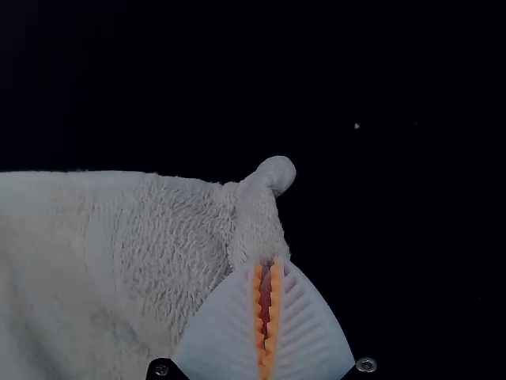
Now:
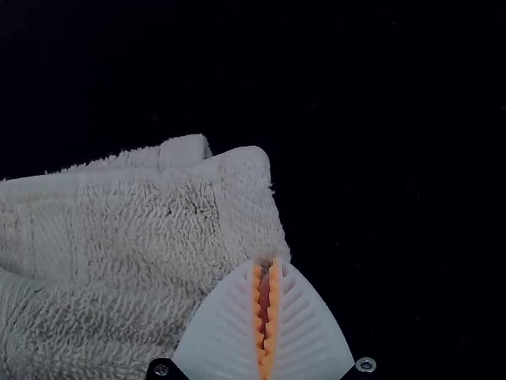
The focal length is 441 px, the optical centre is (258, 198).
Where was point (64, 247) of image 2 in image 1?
out of view
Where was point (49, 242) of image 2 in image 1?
out of view
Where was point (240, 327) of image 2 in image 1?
moved
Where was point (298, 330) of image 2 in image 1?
moved
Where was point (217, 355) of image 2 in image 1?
moved
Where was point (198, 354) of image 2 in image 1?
moved
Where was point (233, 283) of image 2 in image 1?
moved
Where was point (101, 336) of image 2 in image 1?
out of view
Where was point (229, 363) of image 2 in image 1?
moved
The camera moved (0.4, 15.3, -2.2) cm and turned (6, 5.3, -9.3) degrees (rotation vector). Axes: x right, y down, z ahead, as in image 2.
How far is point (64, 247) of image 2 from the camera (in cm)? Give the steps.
Match in image 1: out of view, so can't triangulate
Estimated depth ≈ 14.0 cm
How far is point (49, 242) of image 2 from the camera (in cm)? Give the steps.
Match in image 1: out of view, so can't triangulate
Estimated depth ≈ 14.0 cm
